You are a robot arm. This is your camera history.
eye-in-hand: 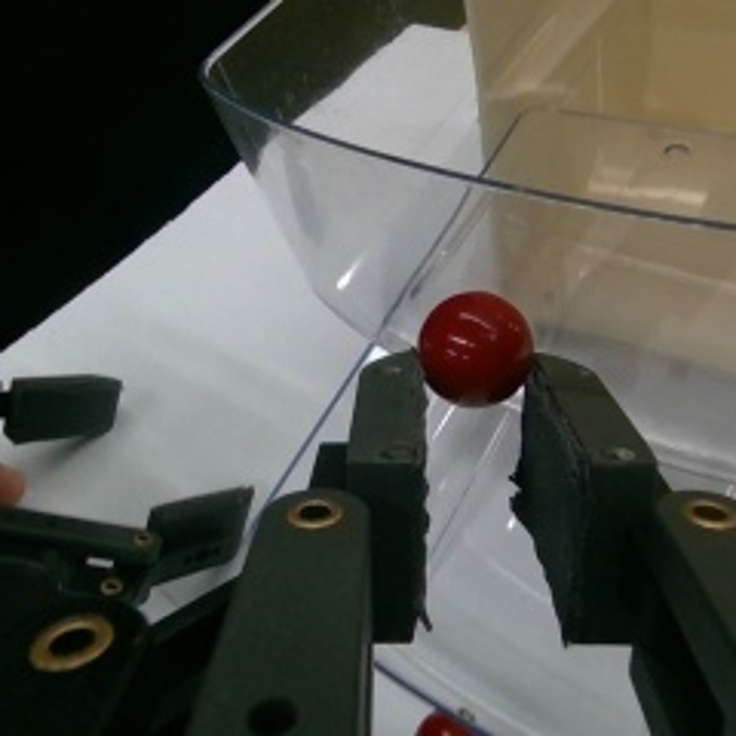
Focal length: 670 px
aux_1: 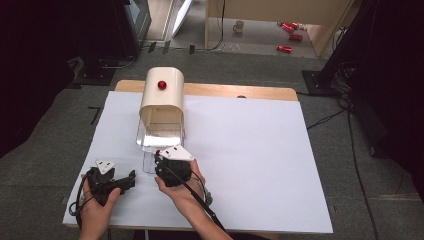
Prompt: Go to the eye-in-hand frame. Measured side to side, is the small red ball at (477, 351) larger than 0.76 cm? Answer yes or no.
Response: yes

